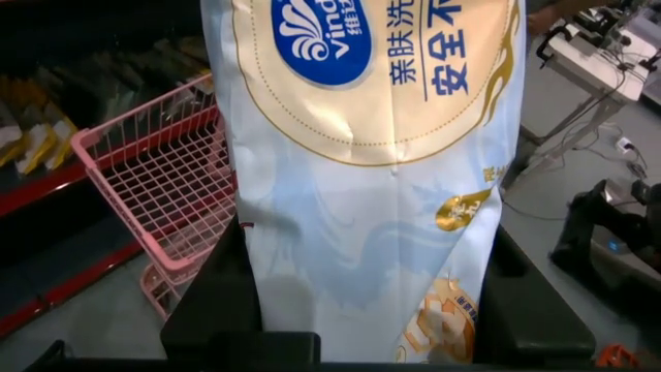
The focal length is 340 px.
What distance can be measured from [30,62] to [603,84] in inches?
69.84

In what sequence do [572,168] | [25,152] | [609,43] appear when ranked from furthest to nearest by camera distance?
[572,168] → [609,43] → [25,152]

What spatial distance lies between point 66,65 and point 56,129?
0.188m

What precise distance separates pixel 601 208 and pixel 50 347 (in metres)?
2.183

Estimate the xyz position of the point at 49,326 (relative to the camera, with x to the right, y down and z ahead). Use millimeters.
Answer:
(-787, 386, 974)

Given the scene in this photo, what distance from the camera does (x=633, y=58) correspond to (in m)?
1.423

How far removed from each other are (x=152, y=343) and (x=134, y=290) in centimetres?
17.0

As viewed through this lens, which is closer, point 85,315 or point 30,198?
point 30,198

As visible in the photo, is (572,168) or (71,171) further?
(572,168)

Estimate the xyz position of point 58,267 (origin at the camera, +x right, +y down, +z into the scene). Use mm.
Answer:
(-770, 222, 982)

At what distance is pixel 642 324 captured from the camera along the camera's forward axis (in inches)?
63.22

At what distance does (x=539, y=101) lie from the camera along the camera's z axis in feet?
7.513

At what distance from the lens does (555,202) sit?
1.808m

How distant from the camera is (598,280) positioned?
5.202 feet

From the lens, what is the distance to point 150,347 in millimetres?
1020

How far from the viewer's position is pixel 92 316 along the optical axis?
3.318ft

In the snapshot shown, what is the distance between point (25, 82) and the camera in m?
0.764
